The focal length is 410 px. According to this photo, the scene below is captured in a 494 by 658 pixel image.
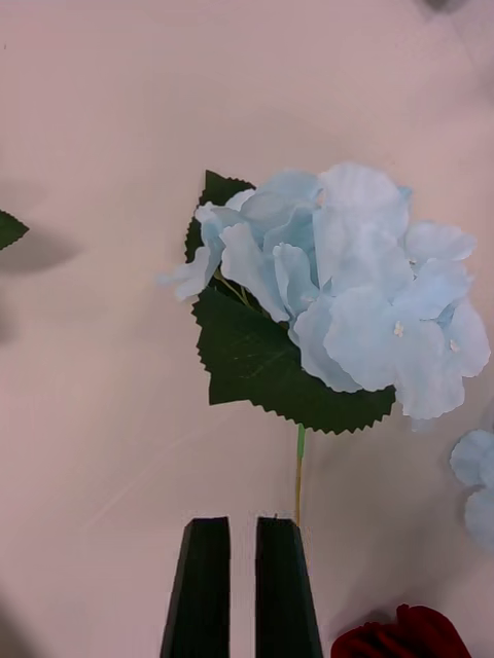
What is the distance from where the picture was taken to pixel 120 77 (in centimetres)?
23.6

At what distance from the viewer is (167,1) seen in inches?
9.30

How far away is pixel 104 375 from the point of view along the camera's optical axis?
0.245m

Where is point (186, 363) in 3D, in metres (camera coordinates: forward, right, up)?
(0.249, -0.036, -0.021)

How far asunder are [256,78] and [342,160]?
0.072m

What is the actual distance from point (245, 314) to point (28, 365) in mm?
134

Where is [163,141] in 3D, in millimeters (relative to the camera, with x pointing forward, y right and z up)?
(241, -49, 113)

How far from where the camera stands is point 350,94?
249mm

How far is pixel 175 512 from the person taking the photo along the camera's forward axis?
0.831 feet

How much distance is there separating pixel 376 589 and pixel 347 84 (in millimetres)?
329

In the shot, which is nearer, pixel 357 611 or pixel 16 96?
pixel 16 96

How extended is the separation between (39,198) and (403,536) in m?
0.315

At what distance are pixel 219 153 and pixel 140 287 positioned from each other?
94 millimetres

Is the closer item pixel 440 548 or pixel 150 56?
pixel 150 56

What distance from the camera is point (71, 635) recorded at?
0.826 feet

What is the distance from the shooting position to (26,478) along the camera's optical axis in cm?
24.4

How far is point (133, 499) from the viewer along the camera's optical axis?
25.0 cm

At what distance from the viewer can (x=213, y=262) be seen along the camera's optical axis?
0.233 metres

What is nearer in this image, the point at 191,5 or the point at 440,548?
the point at 191,5

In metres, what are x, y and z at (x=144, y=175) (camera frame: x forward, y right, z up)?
(0.241, -0.060, 0.092)

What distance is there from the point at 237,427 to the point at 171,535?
8.1cm
